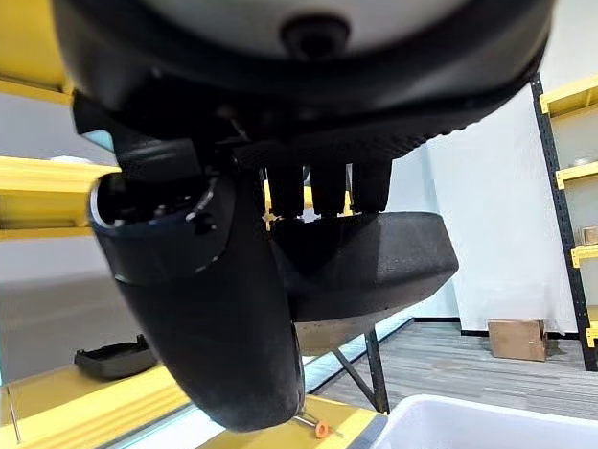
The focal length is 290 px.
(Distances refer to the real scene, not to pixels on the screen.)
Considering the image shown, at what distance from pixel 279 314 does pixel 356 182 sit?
0.173 feet

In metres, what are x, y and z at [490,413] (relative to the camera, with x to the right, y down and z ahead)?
(0.297, 0.292, 0.437)

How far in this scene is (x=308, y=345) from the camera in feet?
0.34

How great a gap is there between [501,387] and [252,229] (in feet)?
5.33

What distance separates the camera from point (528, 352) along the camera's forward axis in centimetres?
138.3

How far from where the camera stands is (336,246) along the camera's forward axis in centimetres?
8.9

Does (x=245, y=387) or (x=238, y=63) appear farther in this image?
(x=245, y=387)

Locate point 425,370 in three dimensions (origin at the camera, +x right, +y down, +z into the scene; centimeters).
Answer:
(67.0, 77.0, 150.0)

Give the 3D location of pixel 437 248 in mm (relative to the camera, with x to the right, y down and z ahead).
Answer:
(46, 8, 96)

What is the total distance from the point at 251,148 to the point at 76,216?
67.0cm

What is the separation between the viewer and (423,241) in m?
0.10

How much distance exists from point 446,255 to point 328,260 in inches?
1.66

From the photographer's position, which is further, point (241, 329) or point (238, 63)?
point (241, 329)

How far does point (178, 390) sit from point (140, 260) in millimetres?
608

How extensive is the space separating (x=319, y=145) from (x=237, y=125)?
18 millimetres

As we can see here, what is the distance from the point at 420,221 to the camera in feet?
0.33

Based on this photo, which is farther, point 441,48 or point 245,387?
point 245,387

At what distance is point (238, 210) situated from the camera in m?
0.06

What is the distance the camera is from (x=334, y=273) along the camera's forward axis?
0.08 m

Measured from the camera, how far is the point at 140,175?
6.0 centimetres

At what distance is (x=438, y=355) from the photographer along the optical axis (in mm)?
1639
